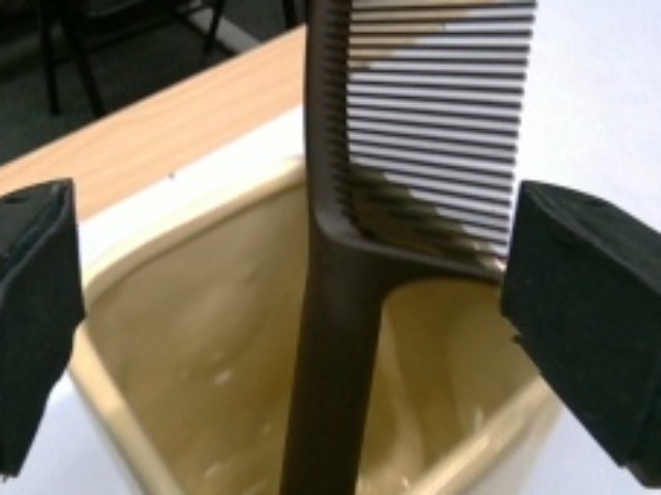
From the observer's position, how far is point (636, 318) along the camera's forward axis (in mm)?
79

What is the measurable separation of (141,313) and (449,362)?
0.262 ft

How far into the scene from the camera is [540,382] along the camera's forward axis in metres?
0.101

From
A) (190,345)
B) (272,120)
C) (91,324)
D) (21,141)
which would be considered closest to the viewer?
(91,324)

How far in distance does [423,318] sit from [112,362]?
0.260 feet

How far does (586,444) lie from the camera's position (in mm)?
224

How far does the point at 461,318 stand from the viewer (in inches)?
6.14

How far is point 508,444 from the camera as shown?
0.108 metres

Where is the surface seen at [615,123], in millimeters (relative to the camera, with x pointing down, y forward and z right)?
(-64, 344, 146)

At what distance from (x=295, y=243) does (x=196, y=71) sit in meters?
1.456

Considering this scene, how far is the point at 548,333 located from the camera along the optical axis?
96 millimetres

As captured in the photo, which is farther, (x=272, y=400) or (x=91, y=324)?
(x=272, y=400)

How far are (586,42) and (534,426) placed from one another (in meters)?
0.347

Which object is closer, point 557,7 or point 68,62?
point 557,7

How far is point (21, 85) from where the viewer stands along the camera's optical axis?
151.8 centimetres

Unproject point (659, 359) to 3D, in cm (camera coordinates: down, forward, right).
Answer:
(1.2, 7.6, 3.6)

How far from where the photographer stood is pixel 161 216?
29.4cm

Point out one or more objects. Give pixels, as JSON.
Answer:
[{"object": "brown comb", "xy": [391, 164]}]
